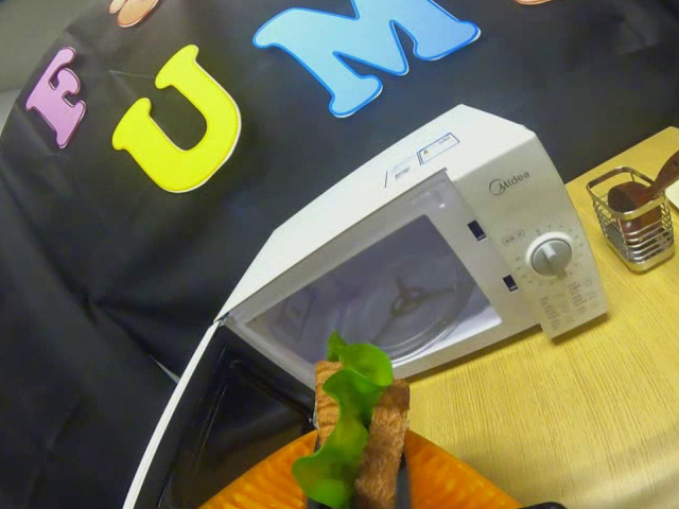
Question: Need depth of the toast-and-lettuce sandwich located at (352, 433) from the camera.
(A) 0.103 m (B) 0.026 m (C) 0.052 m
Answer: (A)

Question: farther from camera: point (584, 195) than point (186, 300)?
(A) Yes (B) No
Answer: (B)

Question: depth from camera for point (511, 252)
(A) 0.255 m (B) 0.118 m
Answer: (A)

